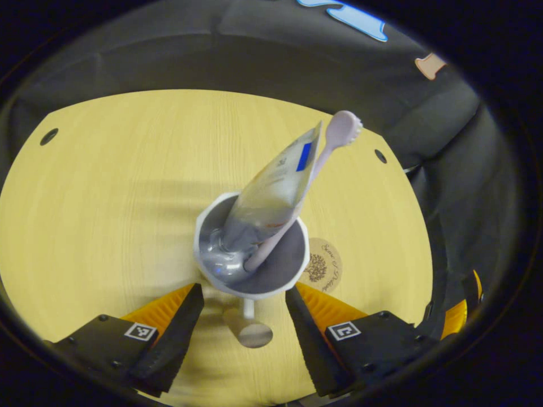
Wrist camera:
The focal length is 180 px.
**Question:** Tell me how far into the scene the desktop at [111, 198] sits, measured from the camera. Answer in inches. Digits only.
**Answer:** 7

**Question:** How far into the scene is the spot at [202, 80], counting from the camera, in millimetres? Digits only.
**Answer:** 309

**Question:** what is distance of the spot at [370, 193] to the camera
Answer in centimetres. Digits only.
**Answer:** 39

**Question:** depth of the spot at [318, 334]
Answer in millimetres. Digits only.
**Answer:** 72

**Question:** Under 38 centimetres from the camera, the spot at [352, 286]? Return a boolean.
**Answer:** True

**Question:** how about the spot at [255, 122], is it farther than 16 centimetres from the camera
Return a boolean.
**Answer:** True

